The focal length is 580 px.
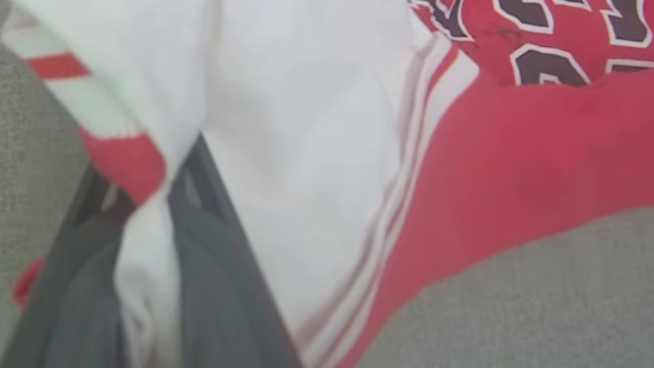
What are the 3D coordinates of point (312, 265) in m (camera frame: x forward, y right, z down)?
(0.118, -0.003, 0.016)

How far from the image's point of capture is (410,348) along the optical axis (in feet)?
0.743

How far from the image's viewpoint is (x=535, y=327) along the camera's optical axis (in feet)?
0.831

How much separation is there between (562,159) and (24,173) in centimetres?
18.7

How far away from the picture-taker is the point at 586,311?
266 millimetres

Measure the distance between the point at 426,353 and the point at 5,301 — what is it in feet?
0.478

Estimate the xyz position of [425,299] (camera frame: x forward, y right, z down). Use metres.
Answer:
(0.230, 0.033, 0.040)

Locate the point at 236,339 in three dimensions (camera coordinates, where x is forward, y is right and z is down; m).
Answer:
(0.067, -0.010, 0.017)

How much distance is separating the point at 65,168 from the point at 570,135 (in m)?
0.180

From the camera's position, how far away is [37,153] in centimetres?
16.8

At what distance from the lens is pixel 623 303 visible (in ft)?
0.906

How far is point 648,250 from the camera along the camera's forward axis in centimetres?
28.5

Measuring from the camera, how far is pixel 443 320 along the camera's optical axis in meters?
0.234

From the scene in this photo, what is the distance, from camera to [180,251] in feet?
0.241

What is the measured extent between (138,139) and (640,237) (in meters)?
0.258

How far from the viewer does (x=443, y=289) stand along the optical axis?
9.23 inches
